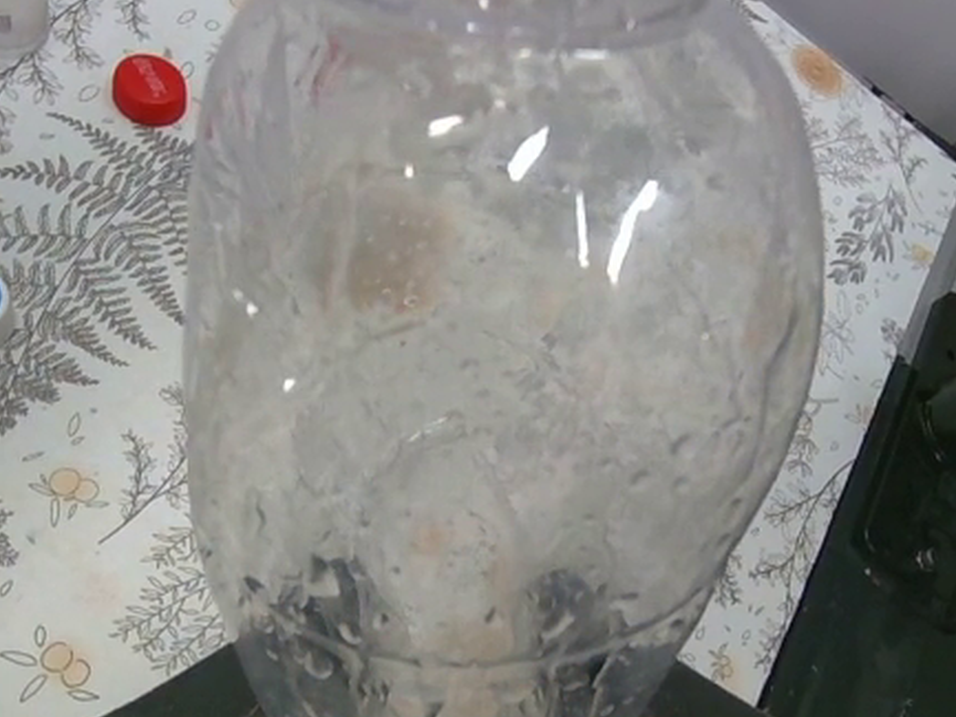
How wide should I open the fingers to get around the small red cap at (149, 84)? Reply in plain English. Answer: 2.9 centimeters
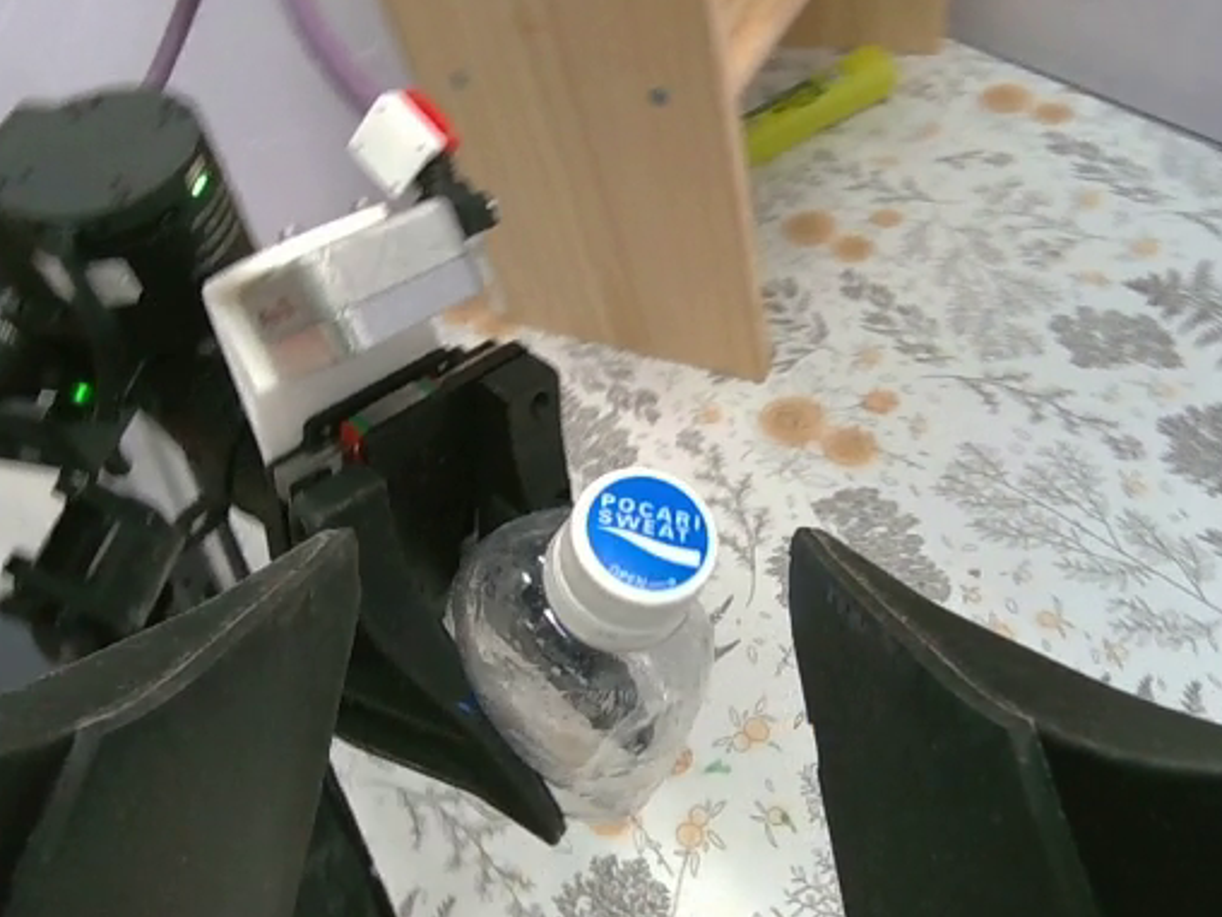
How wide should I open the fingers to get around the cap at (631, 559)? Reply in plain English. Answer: 2.7 centimeters
